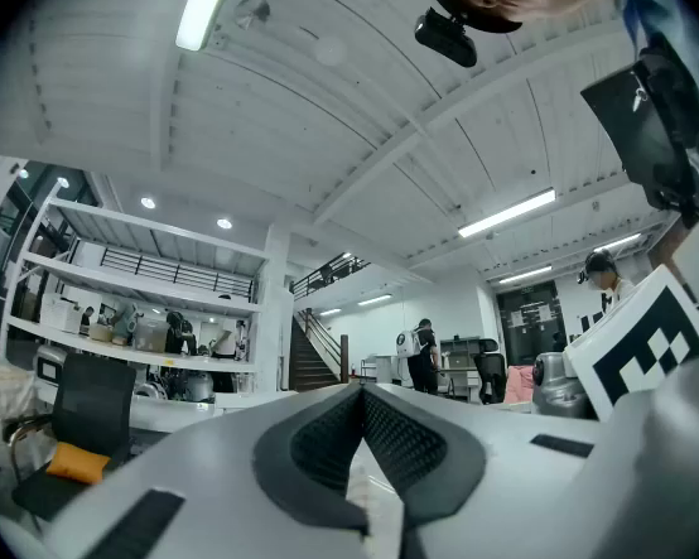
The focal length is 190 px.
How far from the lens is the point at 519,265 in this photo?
343.3 cm

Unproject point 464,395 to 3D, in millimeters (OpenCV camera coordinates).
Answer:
(2205, 2211, 2921)

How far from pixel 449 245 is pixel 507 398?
241.4 cm

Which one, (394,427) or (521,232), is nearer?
(394,427)

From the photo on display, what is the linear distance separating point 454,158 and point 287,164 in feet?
5.571

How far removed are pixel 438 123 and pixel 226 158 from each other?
1.991 metres

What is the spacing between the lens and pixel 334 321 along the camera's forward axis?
6.201m

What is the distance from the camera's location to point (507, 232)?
104.16 inches

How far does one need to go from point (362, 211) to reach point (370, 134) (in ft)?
3.456

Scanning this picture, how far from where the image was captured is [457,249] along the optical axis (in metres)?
2.856

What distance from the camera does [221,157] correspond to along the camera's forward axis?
1.613m

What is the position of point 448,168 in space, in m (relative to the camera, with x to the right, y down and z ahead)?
(0.986, -1.146, 1.671)

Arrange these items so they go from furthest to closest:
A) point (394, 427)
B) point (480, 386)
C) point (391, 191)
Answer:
point (480, 386) → point (391, 191) → point (394, 427)

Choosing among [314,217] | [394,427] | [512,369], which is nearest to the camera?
[394,427]

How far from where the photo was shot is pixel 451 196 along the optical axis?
209.0 centimetres

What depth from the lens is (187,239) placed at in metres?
1.169

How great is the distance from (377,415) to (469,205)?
2794 millimetres

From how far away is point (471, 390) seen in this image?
9.315 feet

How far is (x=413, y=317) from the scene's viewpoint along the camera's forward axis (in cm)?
441.9

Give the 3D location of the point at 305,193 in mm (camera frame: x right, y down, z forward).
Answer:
(-523, -1030, 2188)

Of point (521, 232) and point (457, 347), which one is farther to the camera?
point (457, 347)

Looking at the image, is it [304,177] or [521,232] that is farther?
[521,232]

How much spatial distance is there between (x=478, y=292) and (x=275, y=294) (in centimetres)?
391.4
